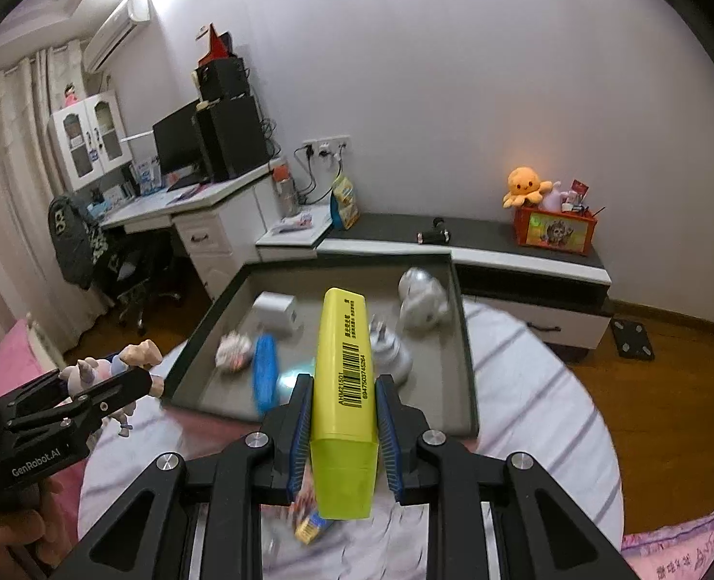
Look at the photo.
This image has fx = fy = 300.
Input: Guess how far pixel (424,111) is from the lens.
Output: Relative to the camera, pixel (424,111) sits at a depth of 41.7 inches.
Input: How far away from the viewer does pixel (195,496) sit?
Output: The distance between the lens and pixel (195,496) is 2.2 inches.
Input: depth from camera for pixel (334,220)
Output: Measured from the camera, pixel (334,220) is 51.7 inches away.
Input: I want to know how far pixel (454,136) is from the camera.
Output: The depth of pixel (454,136) is 42.7 inches.
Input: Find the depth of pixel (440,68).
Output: The estimated depth of pixel (440,68) from the camera is 36.3 inches.
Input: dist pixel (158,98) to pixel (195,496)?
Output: Between pixel (158,98) and pixel (195,496), the distance is 90.2 inches.
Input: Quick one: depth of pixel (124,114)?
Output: The distance between the lens and pixel (124,114) is 59.1 inches.
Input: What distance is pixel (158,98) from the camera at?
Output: As far as I can tell, pixel (158,98) is 53.8 inches from the camera.
